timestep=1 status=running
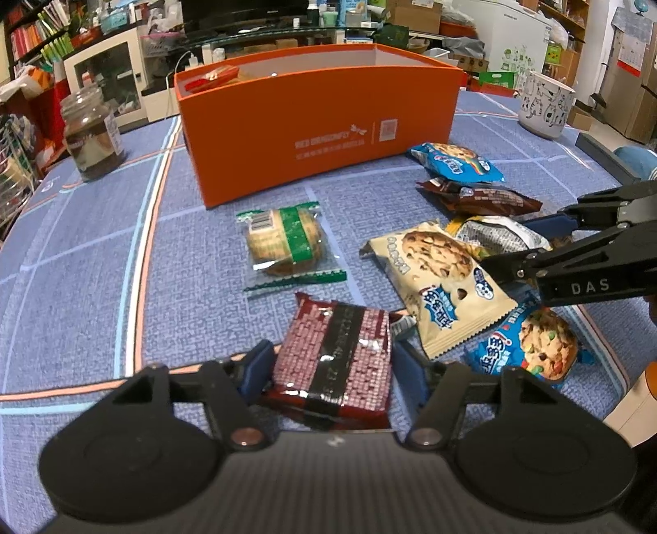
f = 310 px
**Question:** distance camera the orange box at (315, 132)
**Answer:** 9.7 inches, roughly.

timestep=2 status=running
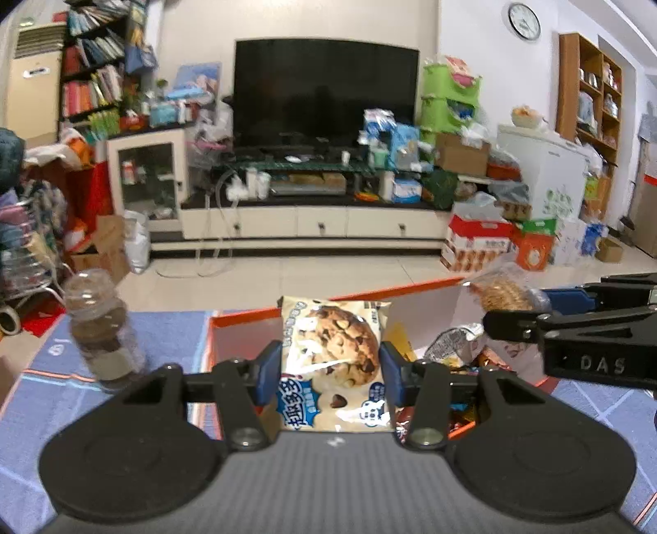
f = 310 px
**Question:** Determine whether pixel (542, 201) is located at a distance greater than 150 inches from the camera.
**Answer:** No.

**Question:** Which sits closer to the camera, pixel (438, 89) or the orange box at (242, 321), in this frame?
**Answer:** The orange box at (242, 321).

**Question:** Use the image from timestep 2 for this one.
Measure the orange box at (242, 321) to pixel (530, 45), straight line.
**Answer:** Around 108.9 inches.

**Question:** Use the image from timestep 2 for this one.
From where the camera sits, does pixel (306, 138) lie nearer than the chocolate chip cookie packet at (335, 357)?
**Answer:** No.

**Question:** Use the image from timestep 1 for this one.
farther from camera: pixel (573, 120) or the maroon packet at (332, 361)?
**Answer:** The farther one is pixel (573, 120).

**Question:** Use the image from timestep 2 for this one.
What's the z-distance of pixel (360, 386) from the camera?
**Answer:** Approximately 5.1 inches.

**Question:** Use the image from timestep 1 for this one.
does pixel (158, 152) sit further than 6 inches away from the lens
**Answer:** Yes.

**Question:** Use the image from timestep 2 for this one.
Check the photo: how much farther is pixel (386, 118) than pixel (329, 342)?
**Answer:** 52.2 inches.

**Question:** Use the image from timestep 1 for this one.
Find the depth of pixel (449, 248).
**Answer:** That's 7.5 inches.

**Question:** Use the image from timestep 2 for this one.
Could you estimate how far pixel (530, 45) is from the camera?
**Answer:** The camera is 61.1 inches from pixel (530, 45).

